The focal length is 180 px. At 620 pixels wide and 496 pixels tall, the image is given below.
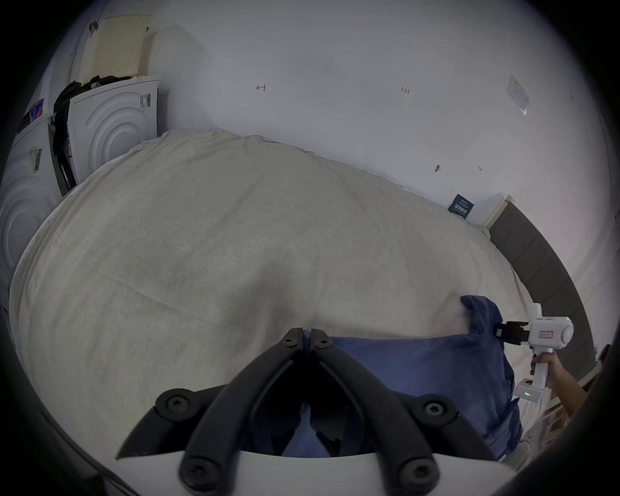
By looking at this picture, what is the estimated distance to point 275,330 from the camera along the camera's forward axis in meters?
0.250

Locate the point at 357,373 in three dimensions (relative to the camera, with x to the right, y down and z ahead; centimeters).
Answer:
(2.0, 5.2, 6.4)

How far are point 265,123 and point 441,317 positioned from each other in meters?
0.996

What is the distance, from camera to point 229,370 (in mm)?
192

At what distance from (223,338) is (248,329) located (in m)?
0.039

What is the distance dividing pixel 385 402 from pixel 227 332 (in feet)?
0.791

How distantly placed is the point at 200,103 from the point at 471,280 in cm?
134.1

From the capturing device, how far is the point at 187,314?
0.732ft

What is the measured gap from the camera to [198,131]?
0.662 m

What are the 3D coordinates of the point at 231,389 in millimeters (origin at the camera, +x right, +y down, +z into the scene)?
(-29, 51, 49)

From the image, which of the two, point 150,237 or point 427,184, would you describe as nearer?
point 150,237

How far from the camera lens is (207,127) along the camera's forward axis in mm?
669

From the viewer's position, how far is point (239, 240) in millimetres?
346

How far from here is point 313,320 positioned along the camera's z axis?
0.908ft

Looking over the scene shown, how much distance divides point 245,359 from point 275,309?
0.298 ft

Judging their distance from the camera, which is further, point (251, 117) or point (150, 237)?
point (251, 117)

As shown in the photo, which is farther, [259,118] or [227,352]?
[259,118]

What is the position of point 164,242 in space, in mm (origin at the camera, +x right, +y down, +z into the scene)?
(-289, -13, 290)

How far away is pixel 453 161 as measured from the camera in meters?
0.720

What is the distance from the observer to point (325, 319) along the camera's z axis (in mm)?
284

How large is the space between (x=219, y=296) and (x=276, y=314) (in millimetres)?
95
